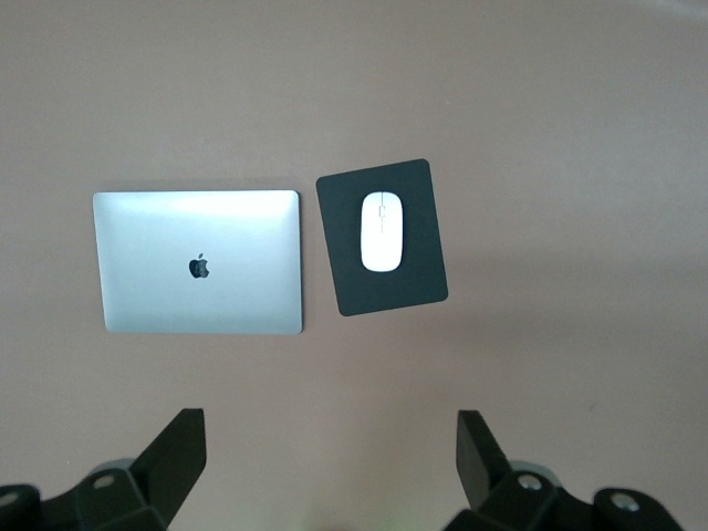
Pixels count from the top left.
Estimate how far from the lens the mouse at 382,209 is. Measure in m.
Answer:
0.590 m
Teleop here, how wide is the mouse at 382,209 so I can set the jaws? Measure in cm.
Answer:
5.7 cm
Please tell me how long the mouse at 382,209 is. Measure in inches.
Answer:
4.4 in
